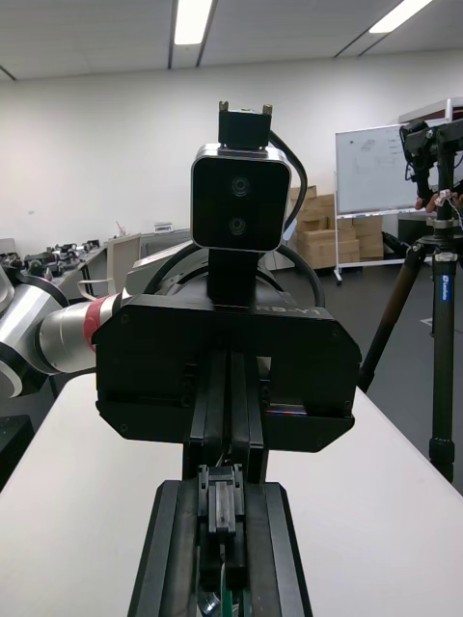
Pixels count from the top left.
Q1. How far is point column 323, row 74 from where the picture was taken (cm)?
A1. That's 455.0 centimetres.

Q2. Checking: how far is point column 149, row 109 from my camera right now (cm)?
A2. Approximately 441.8 centimetres.

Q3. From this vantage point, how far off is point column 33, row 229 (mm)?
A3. The depth is 4508 millimetres.

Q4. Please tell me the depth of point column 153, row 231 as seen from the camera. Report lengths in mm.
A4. The camera is 4622 millimetres from point column 153, row 231.

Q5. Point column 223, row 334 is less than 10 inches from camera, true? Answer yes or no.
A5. Yes

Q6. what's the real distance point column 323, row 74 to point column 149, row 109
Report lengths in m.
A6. I'd say 2.137 metres.

